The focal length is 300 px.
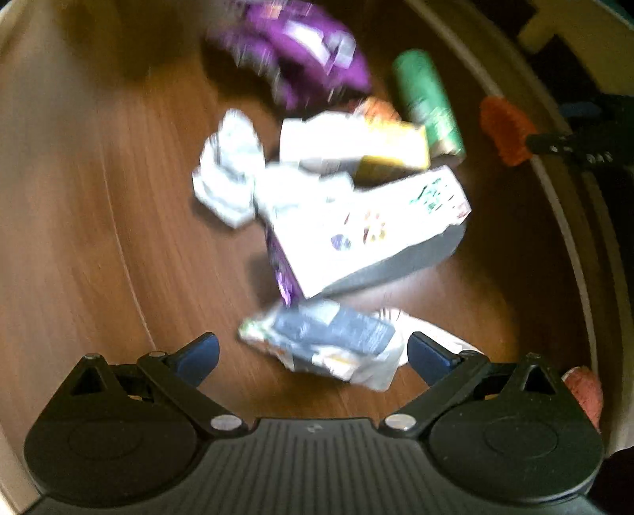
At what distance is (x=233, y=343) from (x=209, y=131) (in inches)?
8.93

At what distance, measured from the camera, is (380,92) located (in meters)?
0.335

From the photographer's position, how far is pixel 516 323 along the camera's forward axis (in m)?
0.310

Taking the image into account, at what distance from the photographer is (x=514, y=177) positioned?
0.341m

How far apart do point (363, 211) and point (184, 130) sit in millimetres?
220

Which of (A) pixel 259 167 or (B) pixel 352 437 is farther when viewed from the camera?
(A) pixel 259 167

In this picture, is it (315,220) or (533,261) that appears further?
(533,261)

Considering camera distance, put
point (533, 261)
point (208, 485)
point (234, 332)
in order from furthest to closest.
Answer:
1. point (533, 261)
2. point (234, 332)
3. point (208, 485)

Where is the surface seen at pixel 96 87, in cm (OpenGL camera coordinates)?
(-30.4, 23.7, -27.2)

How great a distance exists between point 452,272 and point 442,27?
43.2 cm

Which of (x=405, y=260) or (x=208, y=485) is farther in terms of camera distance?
(x=405, y=260)

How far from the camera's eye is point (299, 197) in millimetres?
258

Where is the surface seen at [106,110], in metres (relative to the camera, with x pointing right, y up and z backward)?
(-0.268, 0.189, -0.272)

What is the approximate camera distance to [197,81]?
0.976 feet

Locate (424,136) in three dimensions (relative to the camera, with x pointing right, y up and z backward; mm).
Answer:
(111, 125, -273)

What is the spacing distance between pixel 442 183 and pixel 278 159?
0.168m

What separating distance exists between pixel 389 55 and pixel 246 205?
31.7 centimetres

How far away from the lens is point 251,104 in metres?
0.304

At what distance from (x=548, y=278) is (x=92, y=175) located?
1.973 feet

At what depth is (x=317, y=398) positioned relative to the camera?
27.4 cm

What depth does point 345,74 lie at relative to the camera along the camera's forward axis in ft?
0.896

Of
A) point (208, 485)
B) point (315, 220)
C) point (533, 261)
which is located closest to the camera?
point (208, 485)

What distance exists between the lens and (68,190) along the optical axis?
0.252m
